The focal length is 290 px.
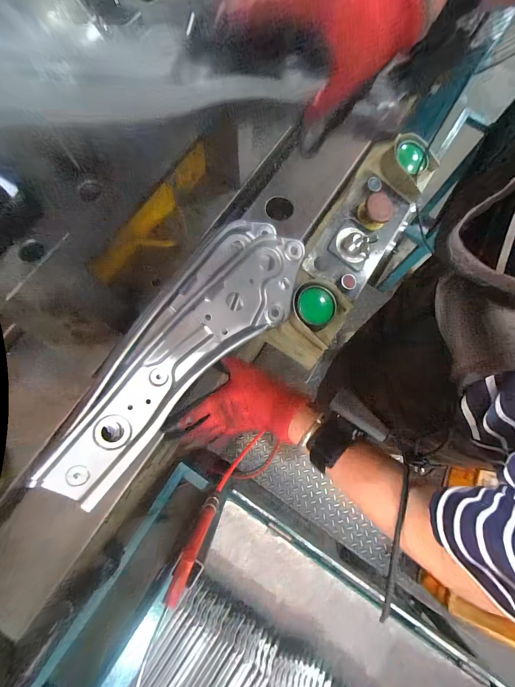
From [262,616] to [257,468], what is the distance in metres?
0.45

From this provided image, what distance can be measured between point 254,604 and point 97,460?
0.68 metres

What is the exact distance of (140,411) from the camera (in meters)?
0.36

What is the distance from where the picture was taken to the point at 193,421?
0.37 meters

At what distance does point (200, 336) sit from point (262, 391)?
111 millimetres

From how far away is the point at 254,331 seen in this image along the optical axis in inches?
16.07

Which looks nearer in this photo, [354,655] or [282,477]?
[354,655]

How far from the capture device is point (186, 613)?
67.6cm

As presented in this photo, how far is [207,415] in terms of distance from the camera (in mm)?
366

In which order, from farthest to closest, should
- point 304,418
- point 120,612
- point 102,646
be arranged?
point 120,612, point 102,646, point 304,418

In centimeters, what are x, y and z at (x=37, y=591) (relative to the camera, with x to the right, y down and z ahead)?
(-30.2, 34.0, 40.2)

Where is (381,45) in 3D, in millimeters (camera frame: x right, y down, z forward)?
(92, -222, 218)

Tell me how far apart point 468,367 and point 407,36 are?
25.5 centimetres

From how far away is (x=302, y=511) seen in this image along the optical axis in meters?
1.12

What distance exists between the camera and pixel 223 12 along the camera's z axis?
0.644 ft

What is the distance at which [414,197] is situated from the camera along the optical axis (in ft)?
1.94

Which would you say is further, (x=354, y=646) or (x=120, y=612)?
(x=120, y=612)

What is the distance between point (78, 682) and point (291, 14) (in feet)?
4.39

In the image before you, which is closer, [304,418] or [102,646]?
[304,418]

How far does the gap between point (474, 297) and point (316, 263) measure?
0.35m

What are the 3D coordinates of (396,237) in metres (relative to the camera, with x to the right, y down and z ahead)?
(0.292, -0.222, 0.614)

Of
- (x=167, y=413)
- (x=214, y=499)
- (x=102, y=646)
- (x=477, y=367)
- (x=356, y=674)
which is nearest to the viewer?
(x=477, y=367)

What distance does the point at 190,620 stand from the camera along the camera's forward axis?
66.7 cm
